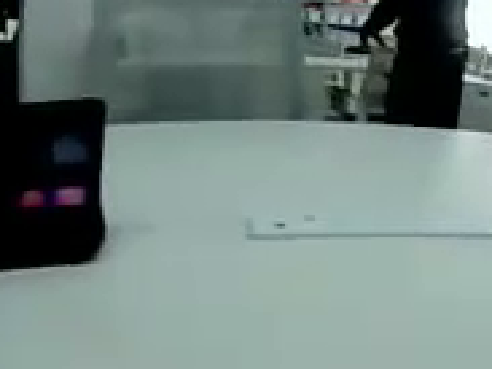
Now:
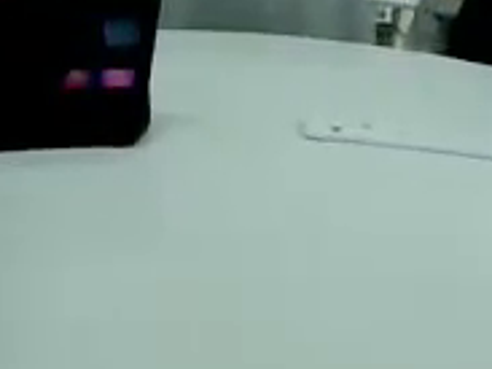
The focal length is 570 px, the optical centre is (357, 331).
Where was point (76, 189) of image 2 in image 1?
[41, 310]
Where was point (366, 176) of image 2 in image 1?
[312, 270]
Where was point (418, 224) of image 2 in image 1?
[361, 316]
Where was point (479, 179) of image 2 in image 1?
[423, 257]
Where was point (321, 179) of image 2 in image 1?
[269, 278]
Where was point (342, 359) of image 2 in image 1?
out of view
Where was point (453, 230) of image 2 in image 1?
[395, 317]
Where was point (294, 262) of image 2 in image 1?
out of view
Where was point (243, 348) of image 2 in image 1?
out of view
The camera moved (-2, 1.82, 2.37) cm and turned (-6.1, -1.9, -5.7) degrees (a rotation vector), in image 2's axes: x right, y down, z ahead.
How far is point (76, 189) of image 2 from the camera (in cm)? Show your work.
Same point in image 1: (41, 310)
Lens distortion: too large to triangulate
Depth ~ 33.1 cm
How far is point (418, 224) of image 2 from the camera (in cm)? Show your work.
Same point in image 1: (361, 316)
Lens distortion: small
Corrected for the turn = (361, 316) rotated by (6.1, 1.9, 5.7) degrees = (385, 256)
Disparity in x = 385 - 418 = -33 px
Pixels from centre = 385 - 357 = 28 px
Depth = (focal length * move right - pixels from centre * move ahead) / disparity = (570 * (-2) - 28 * 2.37) / (-33) = (-1140 - 66.36) / (-33) = -1206.36 / (-33) = 36.6 cm
